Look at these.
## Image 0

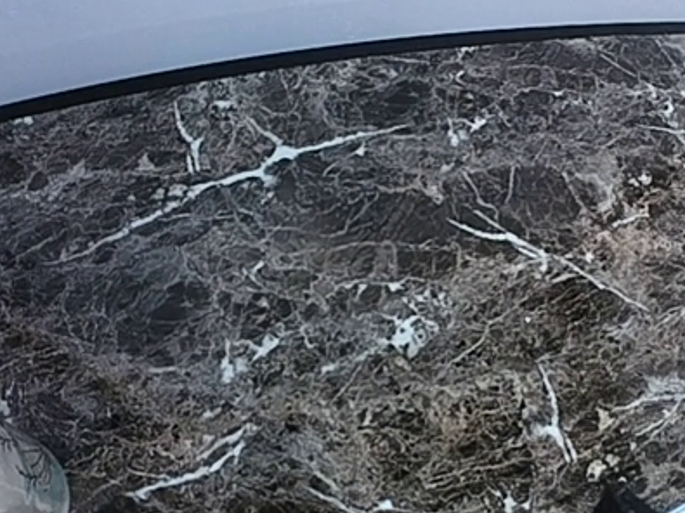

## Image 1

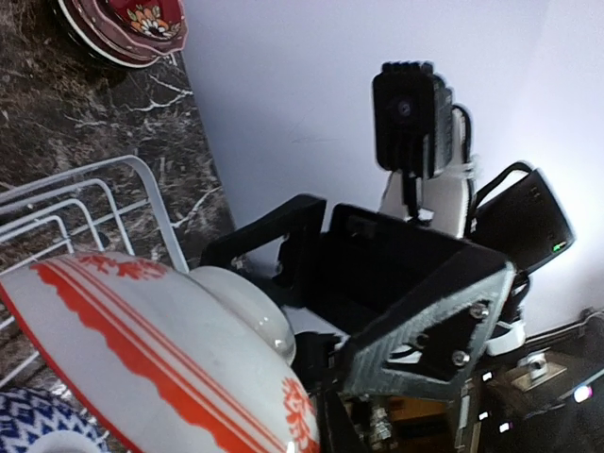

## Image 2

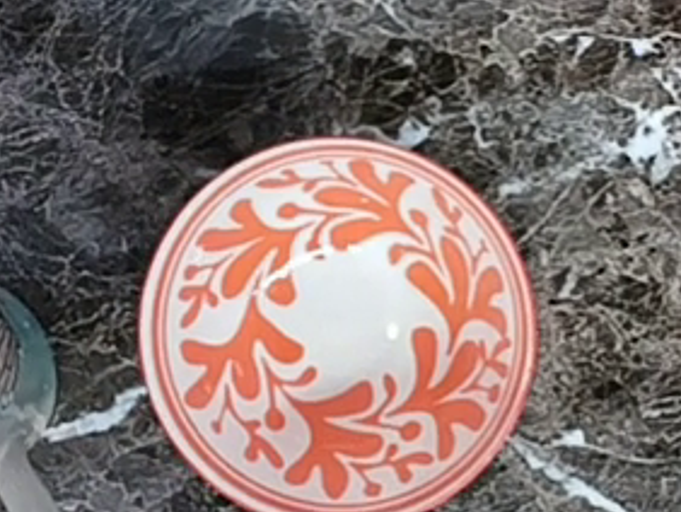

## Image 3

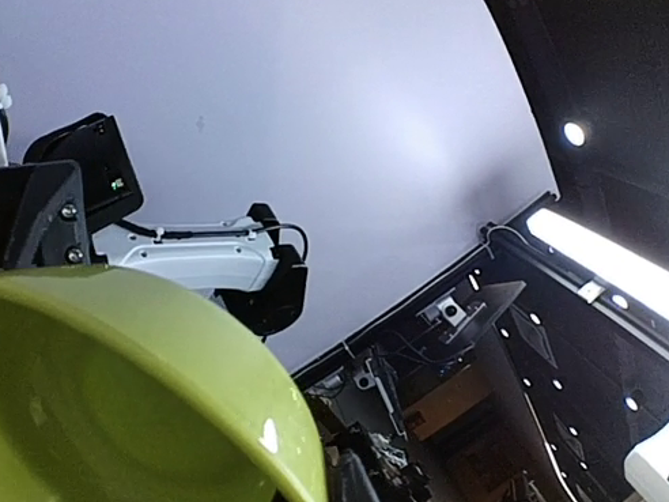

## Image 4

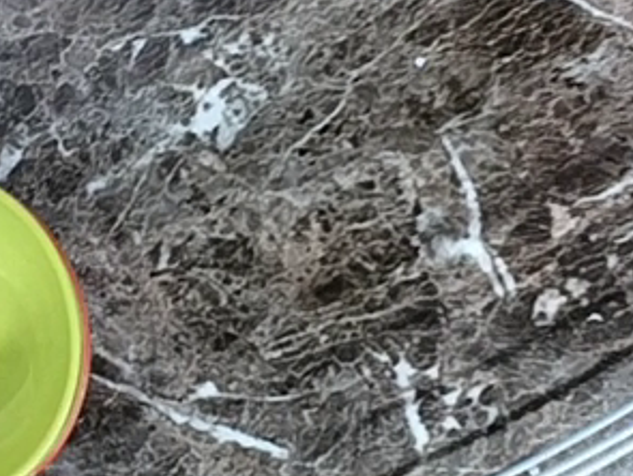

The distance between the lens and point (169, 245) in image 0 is 39.7cm.
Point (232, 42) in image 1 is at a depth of 54.0cm.
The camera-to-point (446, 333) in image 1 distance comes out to 11.3cm.
